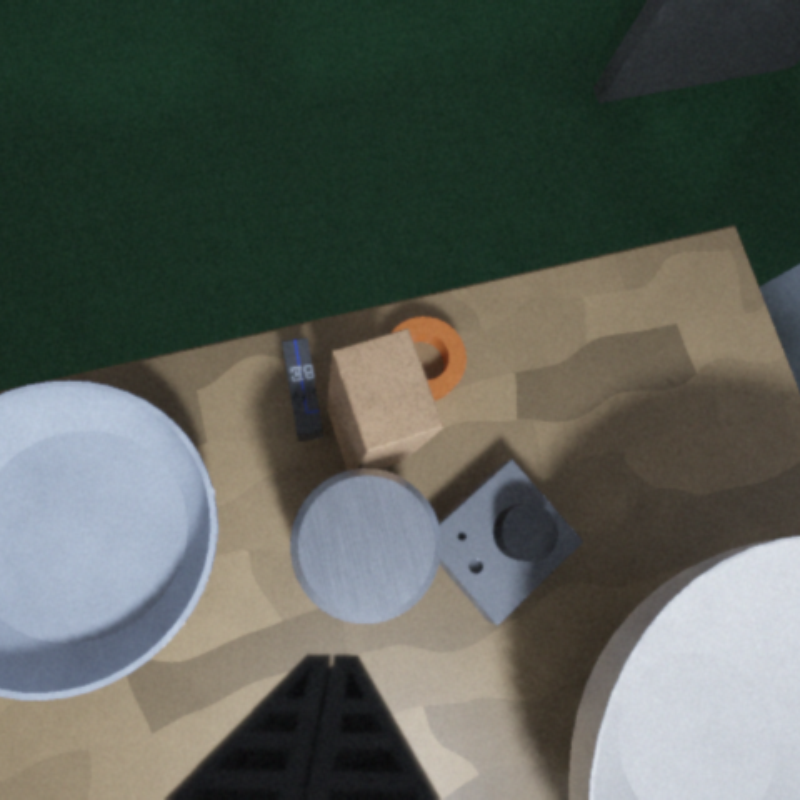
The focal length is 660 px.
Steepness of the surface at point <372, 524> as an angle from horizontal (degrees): 0
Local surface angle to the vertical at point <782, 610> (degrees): 37
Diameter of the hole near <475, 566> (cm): 0.9
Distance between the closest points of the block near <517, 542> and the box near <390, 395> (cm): 4.4
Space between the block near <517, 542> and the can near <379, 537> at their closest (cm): 0.4
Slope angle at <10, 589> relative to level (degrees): 0
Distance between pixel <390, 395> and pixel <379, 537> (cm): 7.1
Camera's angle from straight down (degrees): 14
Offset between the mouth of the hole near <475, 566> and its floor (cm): 0.8
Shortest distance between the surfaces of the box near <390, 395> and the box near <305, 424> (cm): 0.6
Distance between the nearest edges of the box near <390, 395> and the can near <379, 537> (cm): 0.4
